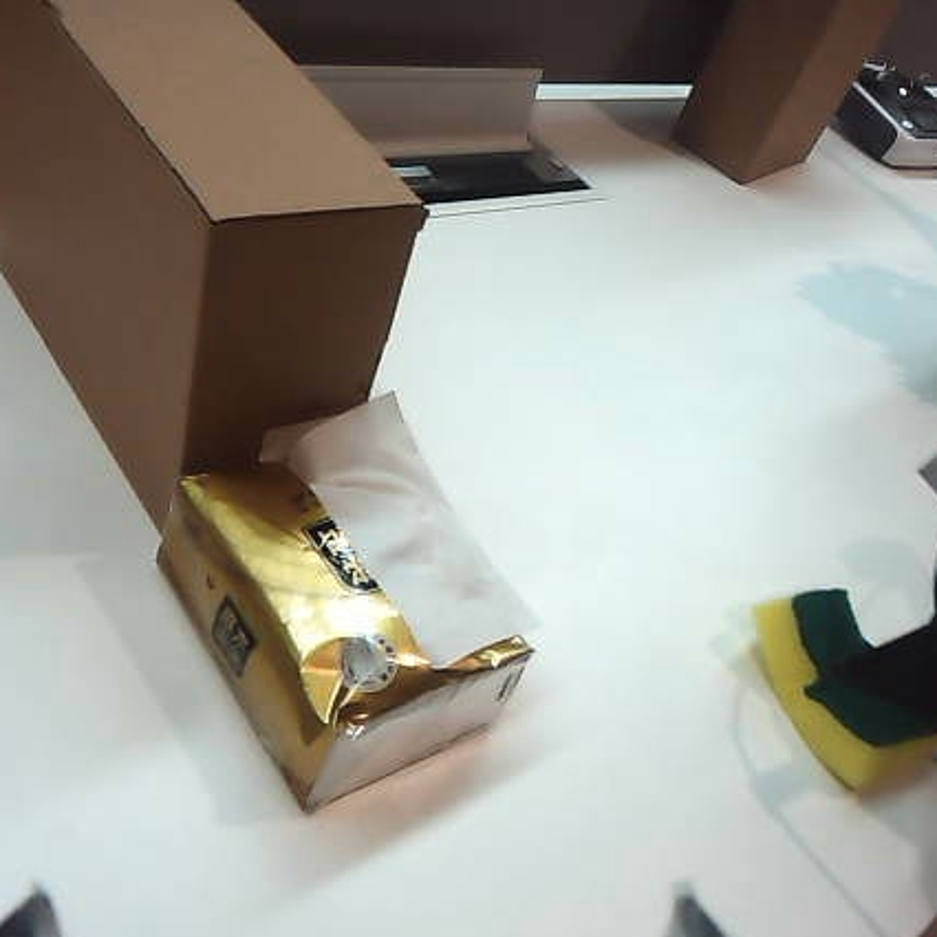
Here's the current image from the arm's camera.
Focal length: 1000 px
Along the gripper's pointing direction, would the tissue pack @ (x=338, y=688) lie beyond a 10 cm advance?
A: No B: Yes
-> B
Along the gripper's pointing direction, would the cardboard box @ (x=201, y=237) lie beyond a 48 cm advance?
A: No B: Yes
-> A
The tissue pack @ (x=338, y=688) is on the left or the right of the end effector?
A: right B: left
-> B
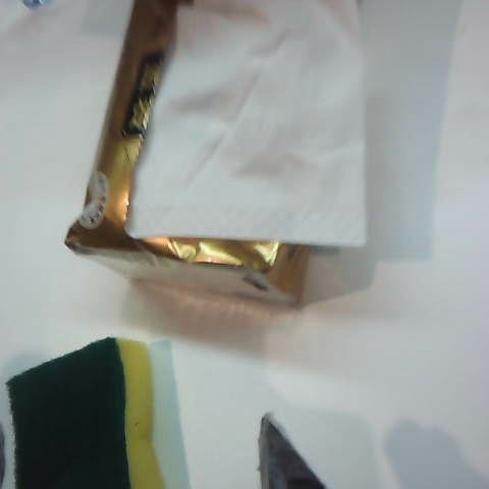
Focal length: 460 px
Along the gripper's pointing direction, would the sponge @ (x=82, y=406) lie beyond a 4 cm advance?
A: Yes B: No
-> A
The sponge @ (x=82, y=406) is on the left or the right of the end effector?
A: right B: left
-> B
